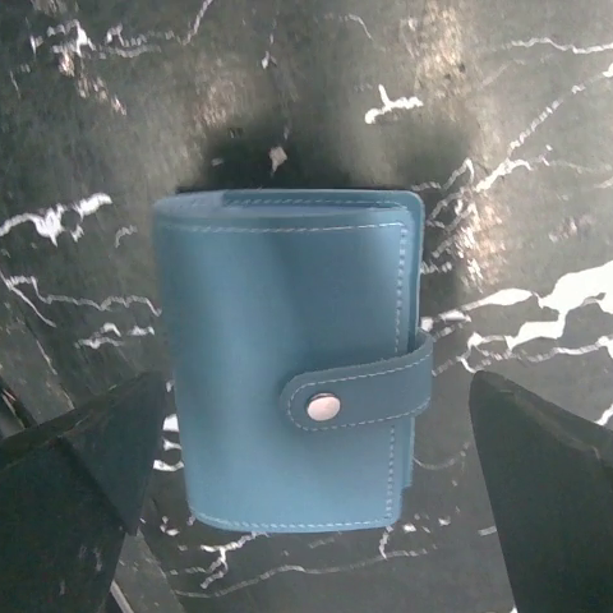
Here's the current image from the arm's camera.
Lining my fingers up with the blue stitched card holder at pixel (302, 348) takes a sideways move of 0.4 centimeters left.
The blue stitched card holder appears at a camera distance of 15.0 centimeters.
